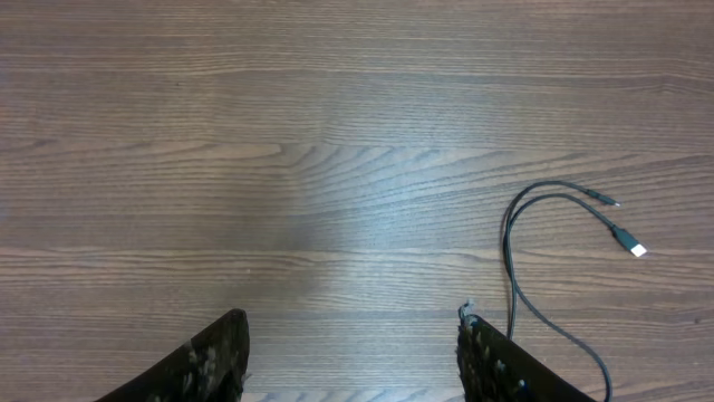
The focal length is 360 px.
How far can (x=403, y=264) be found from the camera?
1.404ft

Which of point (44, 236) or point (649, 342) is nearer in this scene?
point (44, 236)

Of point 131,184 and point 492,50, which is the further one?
point 492,50

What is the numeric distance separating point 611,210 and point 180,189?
1.714ft

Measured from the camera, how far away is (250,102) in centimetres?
42.3

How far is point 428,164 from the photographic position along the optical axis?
1.427ft

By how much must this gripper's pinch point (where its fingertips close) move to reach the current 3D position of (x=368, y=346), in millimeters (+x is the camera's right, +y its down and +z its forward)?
(13, 135, 326)

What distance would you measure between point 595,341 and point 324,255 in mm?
348

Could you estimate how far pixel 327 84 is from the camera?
0.43 metres

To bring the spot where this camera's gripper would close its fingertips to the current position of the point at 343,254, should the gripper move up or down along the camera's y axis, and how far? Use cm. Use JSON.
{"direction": "down", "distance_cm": 2.7}

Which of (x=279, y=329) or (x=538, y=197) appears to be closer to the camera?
(x=279, y=329)

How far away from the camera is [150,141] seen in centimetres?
41.3

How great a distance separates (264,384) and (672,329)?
0.50 m

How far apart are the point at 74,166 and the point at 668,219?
0.72 metres

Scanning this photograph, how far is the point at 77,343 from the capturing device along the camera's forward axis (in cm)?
39.8

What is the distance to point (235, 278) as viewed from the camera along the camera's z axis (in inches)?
16.28

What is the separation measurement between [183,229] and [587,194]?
0.49 meters

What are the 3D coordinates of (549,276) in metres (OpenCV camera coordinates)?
(0.233, 0.091, 0.440)

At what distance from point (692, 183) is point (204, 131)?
0.61 metres

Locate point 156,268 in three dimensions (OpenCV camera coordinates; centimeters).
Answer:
(-22.8, 7.5, 40.8)

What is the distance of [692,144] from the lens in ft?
1.51

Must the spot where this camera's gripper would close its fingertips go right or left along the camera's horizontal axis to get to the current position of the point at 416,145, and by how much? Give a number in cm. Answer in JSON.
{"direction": "right", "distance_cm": 7.1}

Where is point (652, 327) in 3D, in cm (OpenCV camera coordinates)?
(36.6, 15.6, 44.6)

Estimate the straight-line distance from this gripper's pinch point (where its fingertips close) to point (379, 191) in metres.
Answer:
0.34

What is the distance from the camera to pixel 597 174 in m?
0.45
